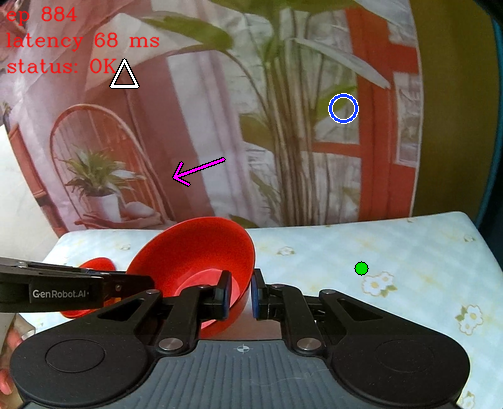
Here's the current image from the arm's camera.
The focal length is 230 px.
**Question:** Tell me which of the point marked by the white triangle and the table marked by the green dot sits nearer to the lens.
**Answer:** The table marked by the green dot

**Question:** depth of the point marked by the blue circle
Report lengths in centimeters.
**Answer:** 29.8 cm

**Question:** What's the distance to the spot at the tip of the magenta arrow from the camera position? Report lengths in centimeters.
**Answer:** 47.2 cm

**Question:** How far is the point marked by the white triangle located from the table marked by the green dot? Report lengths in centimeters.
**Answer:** 51.7 cm

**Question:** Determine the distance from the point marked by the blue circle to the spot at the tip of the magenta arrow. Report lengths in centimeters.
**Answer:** 34.7 cm

